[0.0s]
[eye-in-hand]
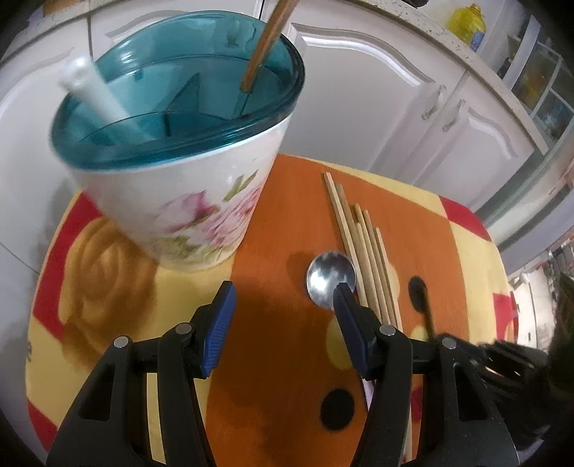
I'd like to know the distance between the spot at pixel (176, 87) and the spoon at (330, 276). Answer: 16.7 cm
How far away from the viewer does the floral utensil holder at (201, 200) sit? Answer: 7.5 cm
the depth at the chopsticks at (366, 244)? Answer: 18.8 cm
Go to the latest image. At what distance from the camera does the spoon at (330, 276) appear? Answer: 15.2 cm
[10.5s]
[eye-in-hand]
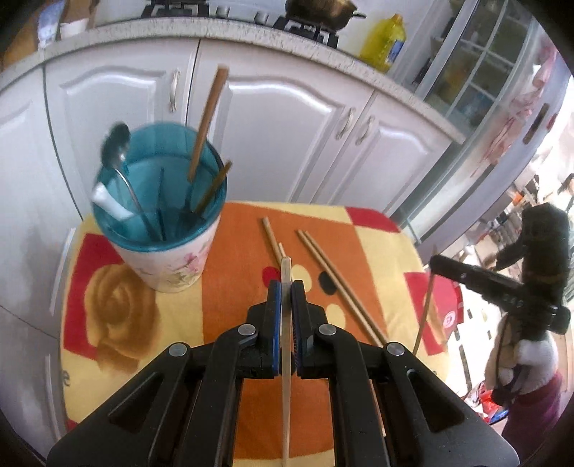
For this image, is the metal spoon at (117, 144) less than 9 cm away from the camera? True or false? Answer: false
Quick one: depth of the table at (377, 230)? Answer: 41.4 cm
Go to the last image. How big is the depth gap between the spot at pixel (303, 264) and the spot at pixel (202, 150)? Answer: 12.3 cm
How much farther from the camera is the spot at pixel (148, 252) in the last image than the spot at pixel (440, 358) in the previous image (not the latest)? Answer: 8.0 cm
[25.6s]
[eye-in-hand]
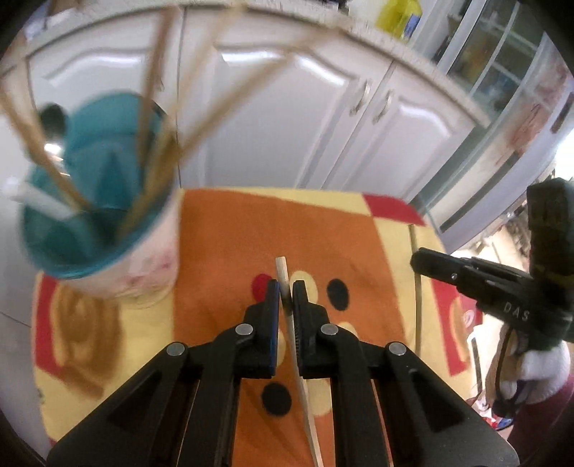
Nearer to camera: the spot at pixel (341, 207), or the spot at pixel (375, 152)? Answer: the spot at pixel (341, 207)
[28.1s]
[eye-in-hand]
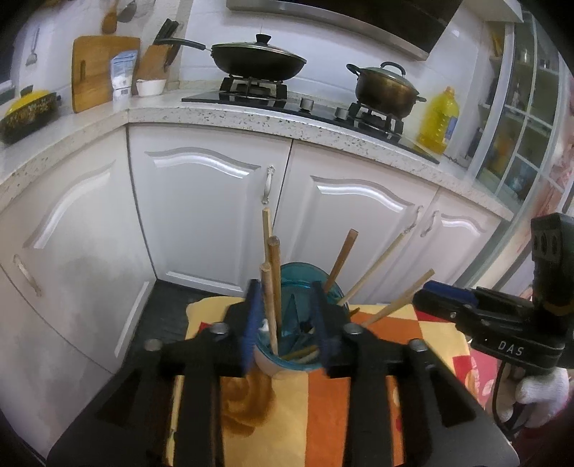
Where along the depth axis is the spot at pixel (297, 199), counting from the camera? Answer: 57.5 cm
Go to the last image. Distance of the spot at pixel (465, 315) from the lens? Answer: 10.7 cm
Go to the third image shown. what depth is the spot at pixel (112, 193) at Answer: 13.1 cm
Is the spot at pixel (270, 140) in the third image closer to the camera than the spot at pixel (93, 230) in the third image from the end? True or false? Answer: false
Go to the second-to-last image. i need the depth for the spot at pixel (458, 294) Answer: 28.2 cm
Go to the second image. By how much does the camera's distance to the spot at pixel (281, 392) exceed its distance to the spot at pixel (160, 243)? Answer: 5.9 cm
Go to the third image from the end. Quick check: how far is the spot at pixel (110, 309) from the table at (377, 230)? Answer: 45.6 cm
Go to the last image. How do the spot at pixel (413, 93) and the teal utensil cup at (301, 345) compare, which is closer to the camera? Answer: the teal utensil cup at (301, 345)
